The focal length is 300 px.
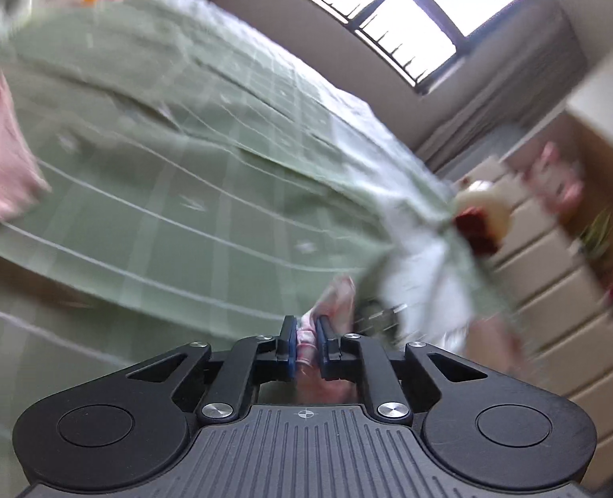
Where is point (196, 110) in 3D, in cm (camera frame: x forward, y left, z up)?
(25.9, 10.9, 13.8)

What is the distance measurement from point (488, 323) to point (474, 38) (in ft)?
6.91

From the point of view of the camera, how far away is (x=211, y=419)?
5.6 cm

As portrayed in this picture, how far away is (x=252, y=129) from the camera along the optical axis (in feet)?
1.03

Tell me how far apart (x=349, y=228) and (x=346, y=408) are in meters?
0.24

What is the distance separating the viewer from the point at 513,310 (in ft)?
2.58

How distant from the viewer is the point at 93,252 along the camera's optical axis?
0.392 feet

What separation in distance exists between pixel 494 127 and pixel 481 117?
131 mm

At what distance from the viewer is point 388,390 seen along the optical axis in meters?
0.07

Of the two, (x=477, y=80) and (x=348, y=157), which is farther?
(x=477, y=80)

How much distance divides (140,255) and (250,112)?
10.45 inches

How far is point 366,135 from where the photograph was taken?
70.1 centimetres

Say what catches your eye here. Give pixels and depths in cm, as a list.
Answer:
- green checked bedsheet (164,168): 18.7 cm

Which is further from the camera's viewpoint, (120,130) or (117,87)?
(117,87)

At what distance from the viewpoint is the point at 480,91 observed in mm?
1617

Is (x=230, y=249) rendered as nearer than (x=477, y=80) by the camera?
Yes

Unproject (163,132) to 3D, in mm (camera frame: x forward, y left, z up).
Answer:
(207, 115, 94)

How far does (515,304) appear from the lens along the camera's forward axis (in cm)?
81.9
